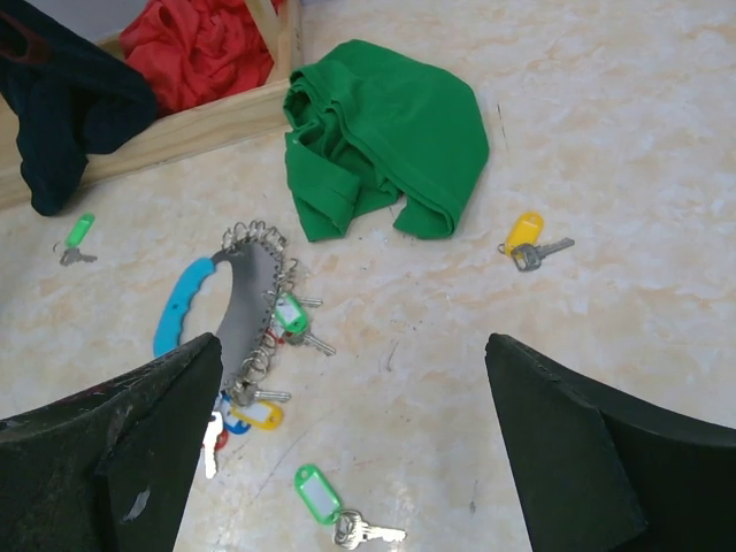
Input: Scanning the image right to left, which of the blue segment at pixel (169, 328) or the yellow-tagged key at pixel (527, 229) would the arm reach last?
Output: the blue segment
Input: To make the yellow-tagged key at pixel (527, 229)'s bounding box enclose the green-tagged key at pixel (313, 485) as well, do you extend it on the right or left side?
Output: left
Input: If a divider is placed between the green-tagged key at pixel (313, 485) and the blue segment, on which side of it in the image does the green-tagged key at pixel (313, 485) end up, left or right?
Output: right
